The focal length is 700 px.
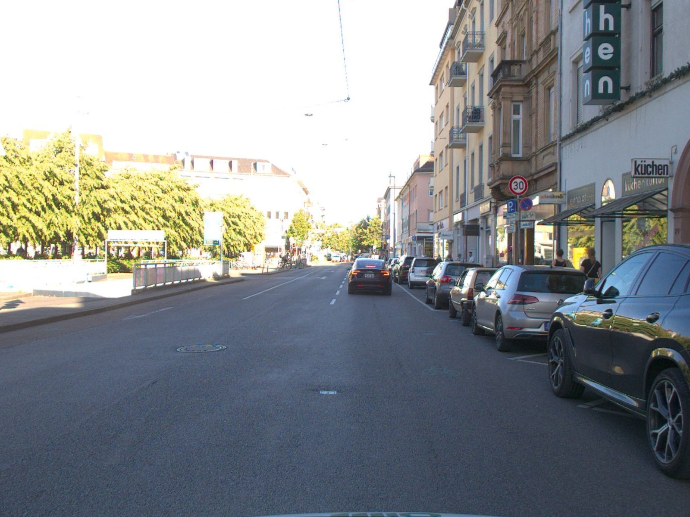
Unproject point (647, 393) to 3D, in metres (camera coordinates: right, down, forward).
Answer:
(2.49, 1.06, 5.71)

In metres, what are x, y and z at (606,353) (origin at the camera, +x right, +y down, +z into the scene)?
(2.44, 0.84, 6.47)

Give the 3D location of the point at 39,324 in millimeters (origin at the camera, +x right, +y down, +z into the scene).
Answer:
(-7013, 1451, 16041)

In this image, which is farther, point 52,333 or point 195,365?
point 52,333

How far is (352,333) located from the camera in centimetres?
1350

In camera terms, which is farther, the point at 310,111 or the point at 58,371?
the point at 310,111

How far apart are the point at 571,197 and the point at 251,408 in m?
18.3

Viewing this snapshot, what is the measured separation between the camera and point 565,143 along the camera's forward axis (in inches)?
920

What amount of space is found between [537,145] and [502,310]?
1604 centimetres

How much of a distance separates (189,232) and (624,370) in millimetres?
52705

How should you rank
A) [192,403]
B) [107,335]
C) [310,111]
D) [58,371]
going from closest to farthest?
1. [192,403]
2. [58,371]
3. [107,335]
4. [310,111]

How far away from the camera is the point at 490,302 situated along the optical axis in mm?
13146

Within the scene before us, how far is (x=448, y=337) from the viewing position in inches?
525

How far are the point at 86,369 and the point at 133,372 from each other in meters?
0.78

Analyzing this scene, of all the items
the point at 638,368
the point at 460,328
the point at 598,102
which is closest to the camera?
the point at 638,368

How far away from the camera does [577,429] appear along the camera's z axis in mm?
6303

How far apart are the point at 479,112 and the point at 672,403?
35339mm

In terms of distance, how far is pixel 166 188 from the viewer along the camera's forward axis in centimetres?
5417

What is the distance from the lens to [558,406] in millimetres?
7252

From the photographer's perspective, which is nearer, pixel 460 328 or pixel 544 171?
pixel 460 328

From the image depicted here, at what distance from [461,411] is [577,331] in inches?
62.9

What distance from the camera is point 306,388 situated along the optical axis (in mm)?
7931

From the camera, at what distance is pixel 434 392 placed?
25.6 feet
